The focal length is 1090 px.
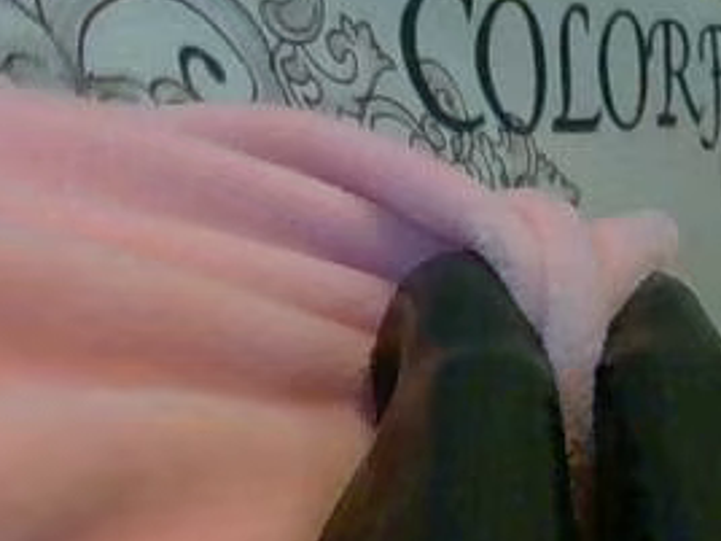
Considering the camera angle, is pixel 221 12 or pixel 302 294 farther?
pixel 221 12

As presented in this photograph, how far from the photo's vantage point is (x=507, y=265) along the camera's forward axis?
0.308ft

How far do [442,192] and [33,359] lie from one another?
42 mm

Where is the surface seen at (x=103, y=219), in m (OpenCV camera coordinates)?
(-0.022, -0.005, 0.099)

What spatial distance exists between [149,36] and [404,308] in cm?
20.6

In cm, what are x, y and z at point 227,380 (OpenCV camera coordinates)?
(-1.1, 0.9, 9.2)

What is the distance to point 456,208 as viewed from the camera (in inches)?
4.10

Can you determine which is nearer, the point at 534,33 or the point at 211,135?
the point at 211,135

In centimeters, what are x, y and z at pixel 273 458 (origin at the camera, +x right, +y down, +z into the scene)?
(-0.6, 1.4, 8.5)

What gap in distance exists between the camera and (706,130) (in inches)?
22.44

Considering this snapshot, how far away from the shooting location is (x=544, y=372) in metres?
0.07

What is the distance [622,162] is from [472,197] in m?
0.41

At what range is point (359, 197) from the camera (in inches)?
4.35

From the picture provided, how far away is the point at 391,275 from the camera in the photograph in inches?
4.20

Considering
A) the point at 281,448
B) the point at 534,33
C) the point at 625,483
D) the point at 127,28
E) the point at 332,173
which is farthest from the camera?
the point at 534,33

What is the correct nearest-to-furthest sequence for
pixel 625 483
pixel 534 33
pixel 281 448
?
1. pixel 625 483
2. pixel 281 448
3. pixel 534 33

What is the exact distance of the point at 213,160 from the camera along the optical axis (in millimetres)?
109

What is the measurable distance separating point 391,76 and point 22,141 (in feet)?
0.87

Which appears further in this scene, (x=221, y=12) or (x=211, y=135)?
(x=221, y=12)

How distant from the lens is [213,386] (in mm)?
91

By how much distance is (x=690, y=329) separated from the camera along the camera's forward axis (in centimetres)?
7.9

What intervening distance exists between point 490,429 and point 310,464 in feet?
0.08
